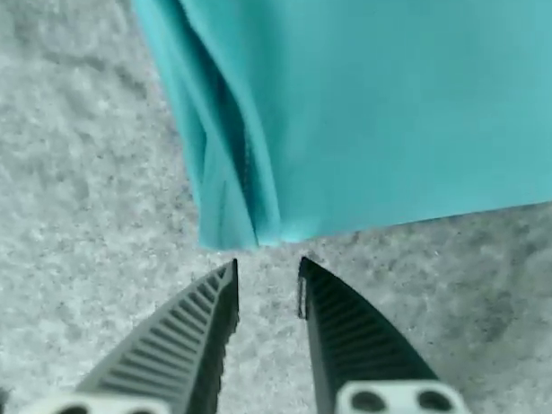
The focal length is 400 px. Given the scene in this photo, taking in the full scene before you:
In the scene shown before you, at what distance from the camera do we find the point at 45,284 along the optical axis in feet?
0.481

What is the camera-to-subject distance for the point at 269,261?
147mm

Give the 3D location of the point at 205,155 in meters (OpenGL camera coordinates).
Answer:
(-0.021, 0.015, -0.122)

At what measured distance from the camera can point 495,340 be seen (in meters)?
0.172

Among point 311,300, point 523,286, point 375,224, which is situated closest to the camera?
point 311,300

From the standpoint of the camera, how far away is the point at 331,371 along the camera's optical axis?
0.084 metres

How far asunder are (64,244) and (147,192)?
3.6 cm

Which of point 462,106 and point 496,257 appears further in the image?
point 496,257

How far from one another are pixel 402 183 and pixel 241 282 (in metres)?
0.067

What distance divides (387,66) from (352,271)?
7.3 cm

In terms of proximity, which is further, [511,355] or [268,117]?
[511,355]

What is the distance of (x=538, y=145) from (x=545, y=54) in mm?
28

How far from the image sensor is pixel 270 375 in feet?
0.559

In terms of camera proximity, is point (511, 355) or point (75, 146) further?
point (511, 355)

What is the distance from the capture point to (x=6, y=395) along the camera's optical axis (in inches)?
6.68

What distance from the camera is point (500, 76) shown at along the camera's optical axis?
12.1 centimetres

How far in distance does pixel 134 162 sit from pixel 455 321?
0.138m

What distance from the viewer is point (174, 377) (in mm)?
80

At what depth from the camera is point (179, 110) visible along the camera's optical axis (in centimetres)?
11.6

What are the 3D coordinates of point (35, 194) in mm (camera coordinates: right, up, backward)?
(-78, 4, -131)

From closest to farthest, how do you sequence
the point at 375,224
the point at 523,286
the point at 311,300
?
1. the point at 311,300
2. the point at 375,224
3. the point at 523,286

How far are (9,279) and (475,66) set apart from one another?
0.557 feet

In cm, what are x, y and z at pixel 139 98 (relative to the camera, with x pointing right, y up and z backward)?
(-4.0, 3.2, -12.0)
